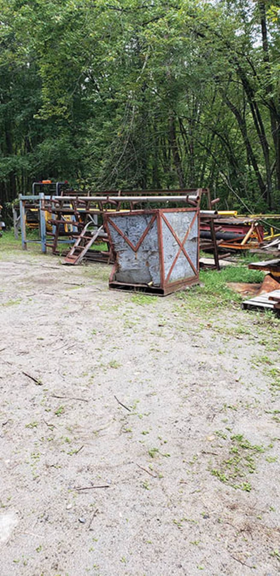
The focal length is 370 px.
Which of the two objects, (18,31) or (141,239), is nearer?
(141,239)

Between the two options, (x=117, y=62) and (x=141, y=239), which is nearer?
(x=141, y=239)

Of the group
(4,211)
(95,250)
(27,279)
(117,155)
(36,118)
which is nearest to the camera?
(27,279)

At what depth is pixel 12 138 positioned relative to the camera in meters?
19.8

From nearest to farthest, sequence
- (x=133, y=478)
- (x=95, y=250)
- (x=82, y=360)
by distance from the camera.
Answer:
(x=133, y=478)
(x=82, y=360)
(x=95, y=250)

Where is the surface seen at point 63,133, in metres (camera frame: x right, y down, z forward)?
(-3.24, -6.50, 15.79)

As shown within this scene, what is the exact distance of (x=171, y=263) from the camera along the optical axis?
614cm

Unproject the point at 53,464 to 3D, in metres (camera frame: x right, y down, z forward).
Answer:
(-0.48, 0.98, 2.06)

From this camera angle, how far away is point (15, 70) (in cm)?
1662

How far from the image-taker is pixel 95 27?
12.6 metres

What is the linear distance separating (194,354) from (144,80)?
1082 cm

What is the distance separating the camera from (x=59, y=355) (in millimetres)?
3596

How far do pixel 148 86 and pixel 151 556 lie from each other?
1300 cm

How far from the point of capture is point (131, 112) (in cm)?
1236

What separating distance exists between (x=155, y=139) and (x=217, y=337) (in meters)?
11.0

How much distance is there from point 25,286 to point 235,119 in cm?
1136

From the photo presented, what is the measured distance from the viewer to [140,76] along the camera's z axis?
37.9 ft

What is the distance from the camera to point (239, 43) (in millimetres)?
11055

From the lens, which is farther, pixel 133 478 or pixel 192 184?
pixel 192 184

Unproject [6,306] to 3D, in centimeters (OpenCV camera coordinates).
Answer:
(-191, 26, 534)

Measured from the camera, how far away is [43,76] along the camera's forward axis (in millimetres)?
15086

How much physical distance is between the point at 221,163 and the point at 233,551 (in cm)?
1425

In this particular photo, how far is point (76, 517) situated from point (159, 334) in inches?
105
